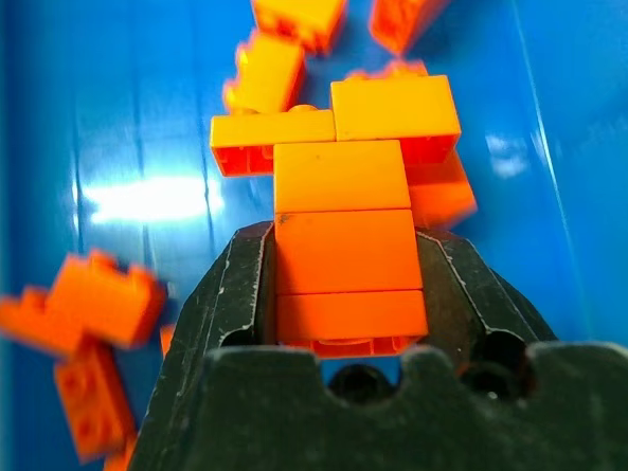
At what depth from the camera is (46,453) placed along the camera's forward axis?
12.7 centimetres

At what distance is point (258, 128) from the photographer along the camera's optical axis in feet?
0.390

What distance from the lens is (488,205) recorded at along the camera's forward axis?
0.144 m

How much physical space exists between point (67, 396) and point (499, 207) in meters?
0.150

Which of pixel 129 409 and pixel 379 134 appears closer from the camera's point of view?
pixel 379 134

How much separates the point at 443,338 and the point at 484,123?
0.101m

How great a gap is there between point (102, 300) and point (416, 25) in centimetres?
13.1

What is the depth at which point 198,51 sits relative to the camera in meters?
0.159

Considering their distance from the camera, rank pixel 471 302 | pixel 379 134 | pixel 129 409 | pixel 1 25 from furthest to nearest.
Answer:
pixel 1 25 > pixel 129 409 > pixel 379 134 > pixel 471 302

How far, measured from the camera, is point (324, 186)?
0.100 metres

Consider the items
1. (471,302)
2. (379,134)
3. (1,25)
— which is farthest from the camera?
(1,25)

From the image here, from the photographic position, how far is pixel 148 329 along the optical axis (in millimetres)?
133

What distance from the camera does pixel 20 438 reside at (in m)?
0.127

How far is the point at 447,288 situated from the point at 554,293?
0.086 meters

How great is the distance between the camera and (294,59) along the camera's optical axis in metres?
0.132

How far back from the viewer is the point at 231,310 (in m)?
0.067

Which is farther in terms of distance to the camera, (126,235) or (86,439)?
(126,235)

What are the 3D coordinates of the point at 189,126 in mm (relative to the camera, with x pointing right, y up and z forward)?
(-46, 40, 153)

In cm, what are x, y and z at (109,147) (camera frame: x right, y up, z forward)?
(-7.5, 3.2, 15.2)

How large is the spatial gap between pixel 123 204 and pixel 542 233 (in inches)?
5.83

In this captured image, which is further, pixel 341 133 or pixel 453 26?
pixel 453 26

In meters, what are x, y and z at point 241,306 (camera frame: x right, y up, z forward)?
(-0.012, -0.011, 0.067)

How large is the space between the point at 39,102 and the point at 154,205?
0.062 meters
